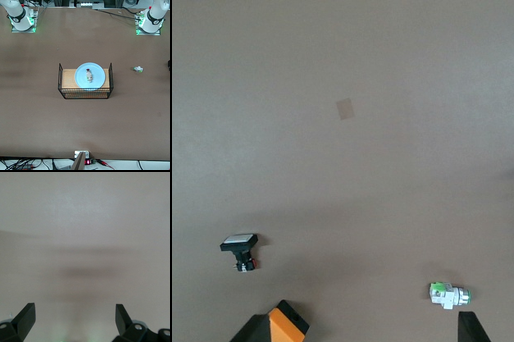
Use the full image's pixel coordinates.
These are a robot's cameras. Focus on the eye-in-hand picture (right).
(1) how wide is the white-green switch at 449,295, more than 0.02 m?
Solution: yes
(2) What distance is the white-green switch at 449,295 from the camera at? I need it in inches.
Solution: about 19.9 in
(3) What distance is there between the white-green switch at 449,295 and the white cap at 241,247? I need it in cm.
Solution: about 34.2 cm
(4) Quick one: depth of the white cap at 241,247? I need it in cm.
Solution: about 50.9 cm
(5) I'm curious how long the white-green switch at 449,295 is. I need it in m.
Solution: about 0.067 m
